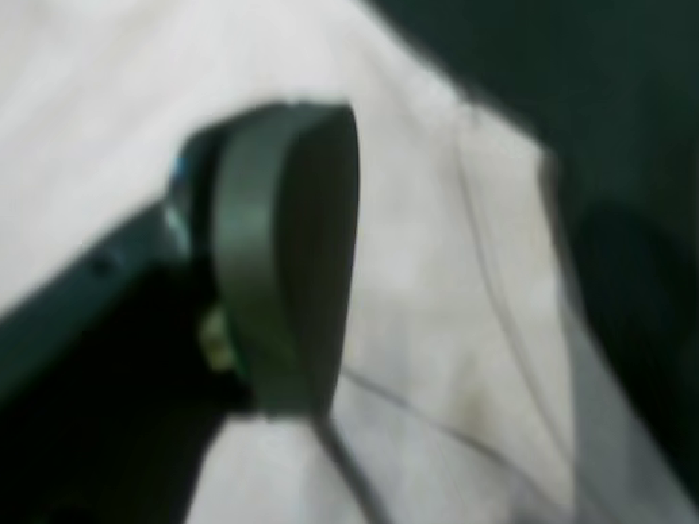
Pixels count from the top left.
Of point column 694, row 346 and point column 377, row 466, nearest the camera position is point column 694, row 346.
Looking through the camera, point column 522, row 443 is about 7.6 inches away.
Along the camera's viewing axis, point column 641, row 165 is 6.9 inches out.
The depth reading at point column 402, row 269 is 8.3 inches.
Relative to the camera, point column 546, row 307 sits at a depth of 7.4 inches.
